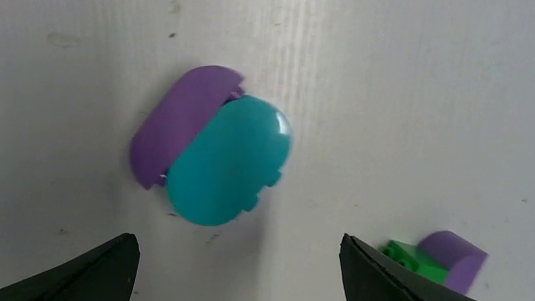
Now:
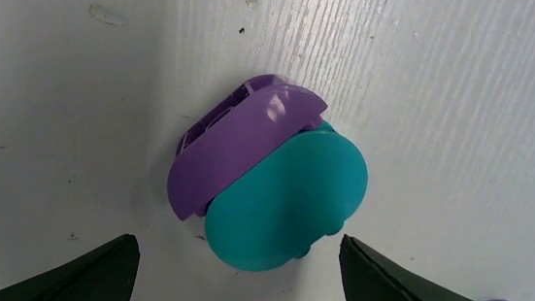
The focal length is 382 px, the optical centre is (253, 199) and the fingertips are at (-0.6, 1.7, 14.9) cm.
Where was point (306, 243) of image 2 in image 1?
[252, 194]
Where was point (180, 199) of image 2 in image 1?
[141, 172]
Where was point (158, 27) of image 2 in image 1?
[105, 43]
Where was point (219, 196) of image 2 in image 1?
[175, 165]
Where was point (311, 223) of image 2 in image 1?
[252, 177]
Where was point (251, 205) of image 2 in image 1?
[201, 168]
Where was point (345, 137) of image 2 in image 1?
[264, 100]
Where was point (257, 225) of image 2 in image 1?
[209, 185]
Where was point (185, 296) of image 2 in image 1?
[168, 270]
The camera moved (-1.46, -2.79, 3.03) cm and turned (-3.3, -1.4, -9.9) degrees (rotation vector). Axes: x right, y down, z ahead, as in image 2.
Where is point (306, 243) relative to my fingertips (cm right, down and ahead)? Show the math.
In image 1: (252, 194)
Lens distortion: small
With the camera's turn undone = (252, 194) rotated by (3.3, 1.4, 9.9) degrees = (264, 173)
Parallax in y = 173 - 243 = -70 px
Pixels from centre = 173 - 199 = -26 px
Depth = (focal length * move down - pixels from centre * move ahead) / parallax = (382 * (-2.79) - (-26) * 3.03) / (-70) = (-1065.78 - (-78.78)) / (-70) = -987 / (-70) = 14.1 cm
Right of the camera = (x - centre x) * depth / focal length = (306 - 253) * 14.1 / 382 = 2.0 cm
Down from the camera = (y - centre y) * depth / focal length = (243 - 199) * 14.1 / 382 = 1.6 cm
From the fingertips = (right, down, depth) - fingertips = (2.0, 1.6, 14.1) - (-0.6, 1.7, 14.9) = (2.6, -0.1, -0.8) cm
Would the fingertips close on that exact spot? maybe
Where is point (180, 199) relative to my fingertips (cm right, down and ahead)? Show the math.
In image 1: (141, 172)
Lens distortion: small
With the camera's turn undone = (141, 172) rotated by (3.3, 1.4, 9.9) degrees = (158, 132)
Parallax in y = 132 - 199 = -67 px
Pixels from centre = 132 - 199 = -67 px
Depth = (focal length * move down - pixels from centre * move ahead) / parallax = (382 * (-2.79) - (-67) * 3.03) / (-67) = (-1065.78 - (-203.01)) / (-67) = -862.77 / (-67) = 12.9 cm
Right of the camera = (x - centre x) * depth / focal length = (180 - 253) * 12.9 / 382 = -2.5 cm
Down from the camera = (y - centre y) * depth / focal length = (199 - 199) * 12.9 / 382 = 0.0 cm
From the fingertips = (right, down, depth) - fingertips = (-2.5, 0.0, 12.9) - (-0.6, 1.7, 14.9) = (-1.9, -1.7, -2.0) cm
Would the fingertips close on that exact spot? no
